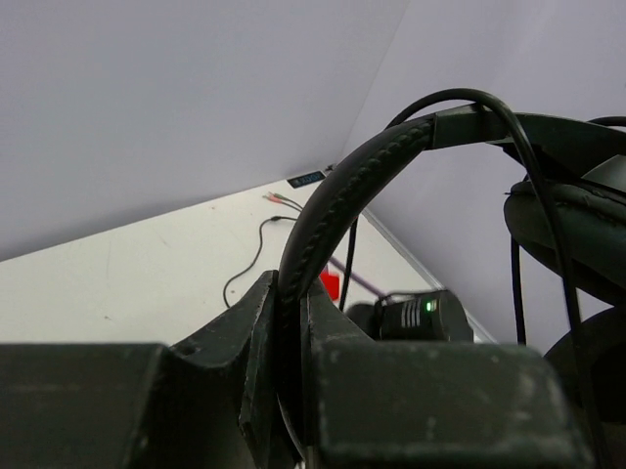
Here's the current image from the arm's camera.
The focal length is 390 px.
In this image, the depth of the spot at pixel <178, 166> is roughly 27.9 inches.
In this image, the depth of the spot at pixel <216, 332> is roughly 3.4 inches.
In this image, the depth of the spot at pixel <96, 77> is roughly 19.9 inches.
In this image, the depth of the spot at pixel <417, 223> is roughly 35.6 inches.
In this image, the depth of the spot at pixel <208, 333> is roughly 3.4 inches.
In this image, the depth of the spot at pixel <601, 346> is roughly 6.1 inches.
